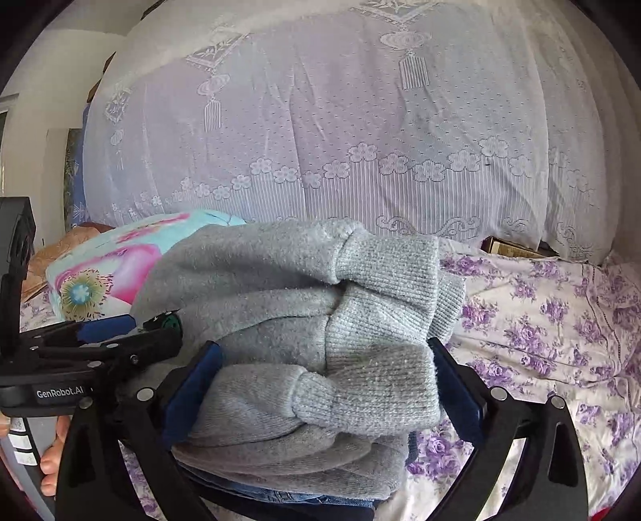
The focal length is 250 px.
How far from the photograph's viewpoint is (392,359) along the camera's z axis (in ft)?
0.263

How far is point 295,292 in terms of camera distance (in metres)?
0.105

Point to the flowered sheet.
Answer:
(561, 321)

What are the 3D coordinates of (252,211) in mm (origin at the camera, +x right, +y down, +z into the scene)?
(-158, -139, 527)

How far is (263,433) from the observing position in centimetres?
7.7

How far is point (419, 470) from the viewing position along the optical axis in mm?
149

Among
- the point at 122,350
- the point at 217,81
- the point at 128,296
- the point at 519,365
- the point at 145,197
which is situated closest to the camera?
the point at 122,350

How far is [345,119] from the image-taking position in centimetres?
38.2

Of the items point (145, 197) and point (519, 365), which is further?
point (145, 197)

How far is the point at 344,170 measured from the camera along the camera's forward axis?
417 mm

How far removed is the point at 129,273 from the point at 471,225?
1.737 feet

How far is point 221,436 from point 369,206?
15.90 inches

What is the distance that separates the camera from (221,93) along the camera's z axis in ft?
1.397

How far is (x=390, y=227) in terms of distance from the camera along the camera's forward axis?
409 mm

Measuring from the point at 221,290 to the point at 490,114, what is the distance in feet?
1.436

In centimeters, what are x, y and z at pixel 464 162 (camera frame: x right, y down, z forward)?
(22.0, -17.3, 31.1)

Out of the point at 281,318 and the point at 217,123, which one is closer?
the point at 281,318

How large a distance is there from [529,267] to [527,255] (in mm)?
37
